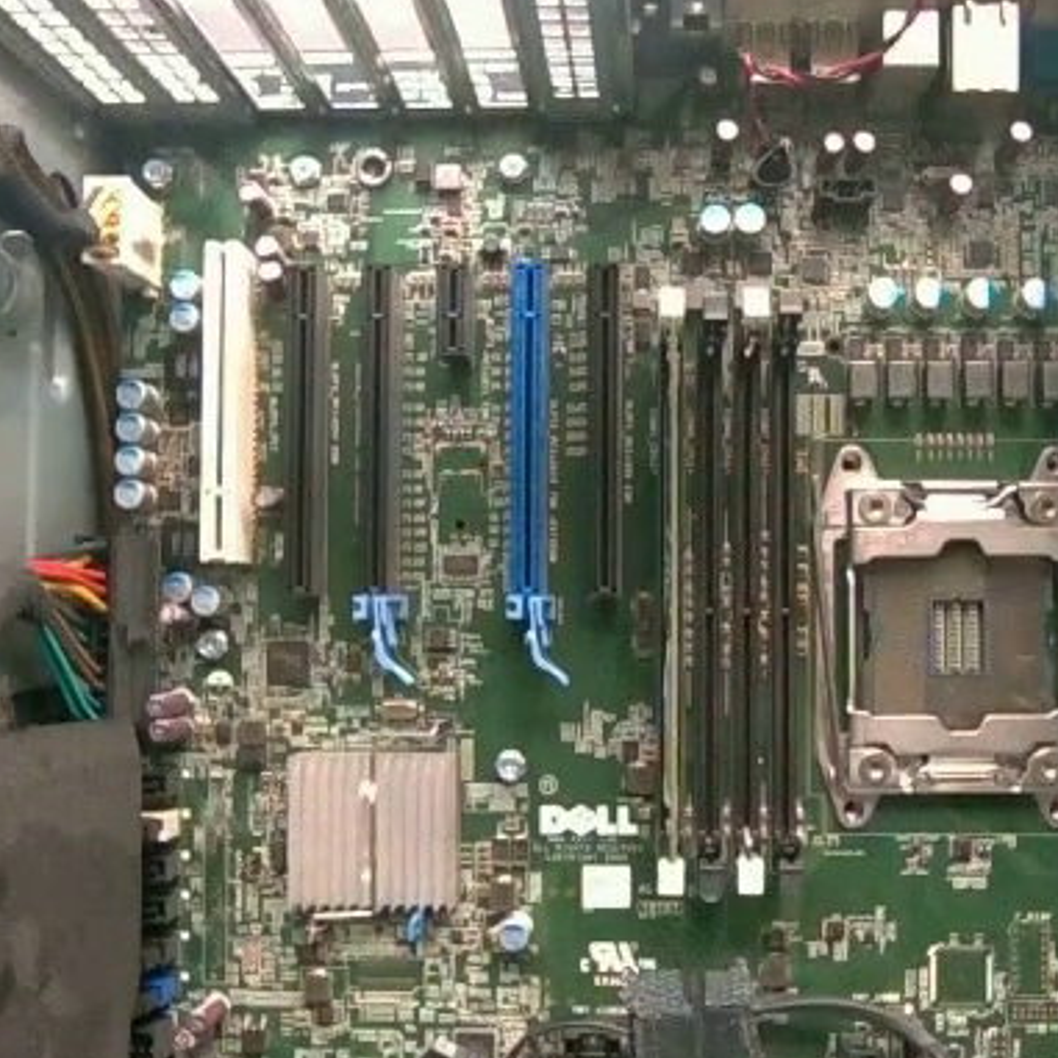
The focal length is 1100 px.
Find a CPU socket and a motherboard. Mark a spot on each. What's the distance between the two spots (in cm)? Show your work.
CPU socket: pixel (956, 612), depth ~ 29.8 cm
Motherboard: pixel (709, 559), depth ~ 30.1 cm
Gap in the image plane ~ 6.9 cm
Depth gap = 30.1 - 29.8 = 0.3 cm
Straight-line distance = sqrt(gap in the image plane**2 + depth gap**2) = sqrt(6.9**2 + 0.3**2) = 6.9 cm
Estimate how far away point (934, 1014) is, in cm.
29.8
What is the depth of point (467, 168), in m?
0.31
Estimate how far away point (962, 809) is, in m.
0.30
